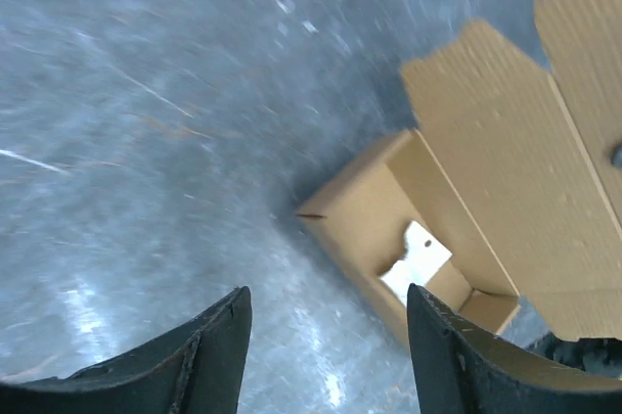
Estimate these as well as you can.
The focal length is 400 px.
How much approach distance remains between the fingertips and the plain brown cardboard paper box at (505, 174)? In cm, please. About 12.2 centimeters.
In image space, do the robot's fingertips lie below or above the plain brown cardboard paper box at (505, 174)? Below.
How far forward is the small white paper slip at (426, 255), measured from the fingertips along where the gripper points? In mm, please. About 134 millimeters.
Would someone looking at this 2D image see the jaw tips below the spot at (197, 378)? No.
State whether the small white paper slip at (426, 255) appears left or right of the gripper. Right.
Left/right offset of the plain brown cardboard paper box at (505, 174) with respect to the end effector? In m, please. Right 0.116 meters.
